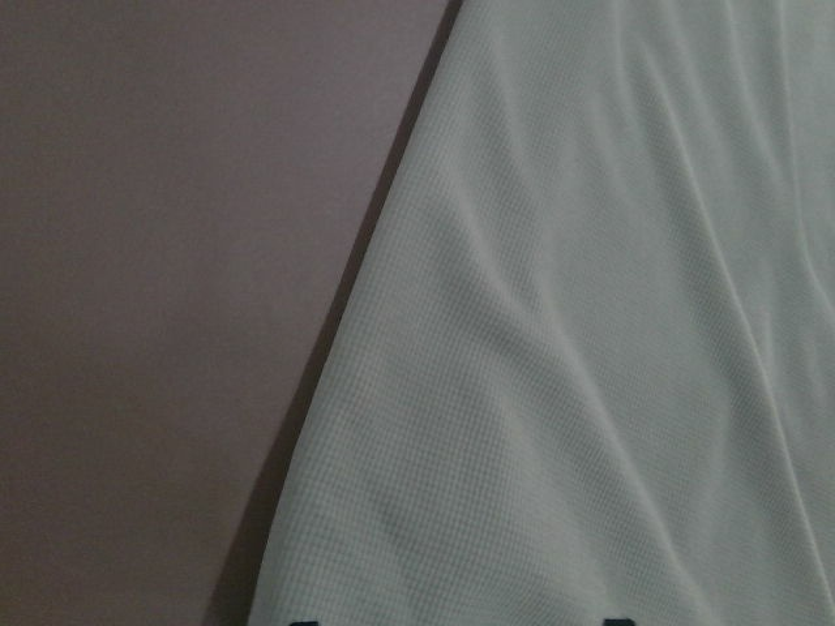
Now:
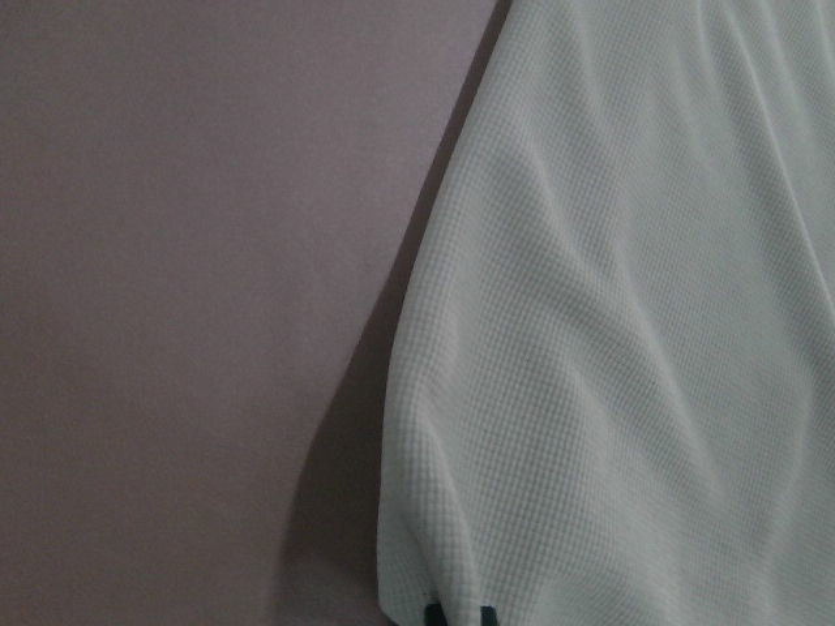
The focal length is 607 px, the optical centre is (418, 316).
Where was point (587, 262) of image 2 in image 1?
[513, 296]
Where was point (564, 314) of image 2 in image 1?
[492, 344]
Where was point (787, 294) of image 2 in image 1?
[706, 315]
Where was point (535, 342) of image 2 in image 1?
[465, 371]
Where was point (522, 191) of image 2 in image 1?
[451, 233]
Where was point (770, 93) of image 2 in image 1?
[688, 130]
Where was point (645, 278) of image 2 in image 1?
[569, 307]
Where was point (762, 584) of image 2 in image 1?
[685, 584]
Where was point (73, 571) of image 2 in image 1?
[38, 597]
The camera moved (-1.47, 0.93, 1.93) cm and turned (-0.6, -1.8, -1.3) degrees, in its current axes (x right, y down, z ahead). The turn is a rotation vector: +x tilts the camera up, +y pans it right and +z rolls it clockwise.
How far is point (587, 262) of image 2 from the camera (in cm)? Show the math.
Same point in image 1: (513, 296)
Lens distortion: small
Corrected for the turn = (513, 296) rotated by (0.6, 1.8, 1.3) degrees = (533, 292)
Disparity in x = 533 - 587 = -54 px
Pixels from centre = 533 - 418 = 115 px
Depth = (focal length * move right - pixels from centre * move ahead) / disparity = (607 * (-1.47) - 115 * 1.93) / (-54) = (-892.29 - 221.95) / (-54) = -1114.24 / (-54) = 20.6 cm
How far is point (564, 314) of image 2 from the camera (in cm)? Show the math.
Same point in image 1: (492, 344)
Lens distortion: small
Corrected for the turn = (492, 344) rotated by (0.6, 1.8, 1.3) degrees = (511, 340)
Disparity in x = 511 - 564 = -53 px
Pixels from centre = 511 - 418 = 93 px
Depth = (focal length * move right - pixels from centre * move ahead) / disparity = (607 * (-1.47) - 93 * 1.93) / (-53) = (-892.29 - 179.49) / (-53) = -1071.78 / (-53) = 20.2 cm
